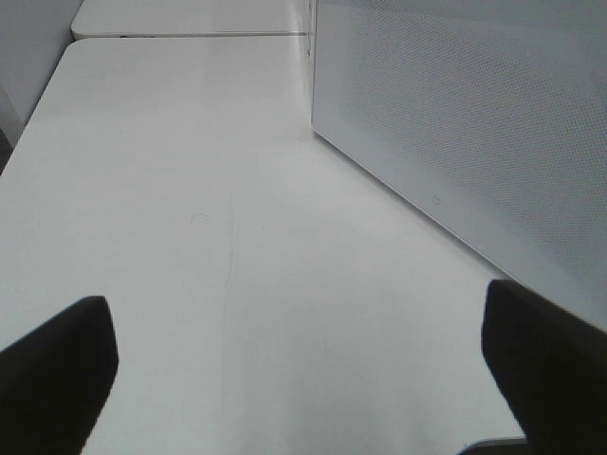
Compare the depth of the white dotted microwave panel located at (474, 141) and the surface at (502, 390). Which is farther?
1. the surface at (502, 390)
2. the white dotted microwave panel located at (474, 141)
2. the white dotted microwave panel located at (474, 141)
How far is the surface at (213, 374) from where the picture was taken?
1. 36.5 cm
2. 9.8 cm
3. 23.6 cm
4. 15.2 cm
1. 36.5 cm
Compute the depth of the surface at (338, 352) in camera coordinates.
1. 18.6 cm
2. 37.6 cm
2. 37.6 cm
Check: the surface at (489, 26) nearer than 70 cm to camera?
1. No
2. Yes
2. Yes
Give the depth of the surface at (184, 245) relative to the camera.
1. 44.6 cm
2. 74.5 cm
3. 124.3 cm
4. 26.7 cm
1. 44.6 cm
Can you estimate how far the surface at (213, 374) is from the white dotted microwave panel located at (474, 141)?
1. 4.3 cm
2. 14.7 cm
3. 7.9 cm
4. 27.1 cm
4. 27.1 cm
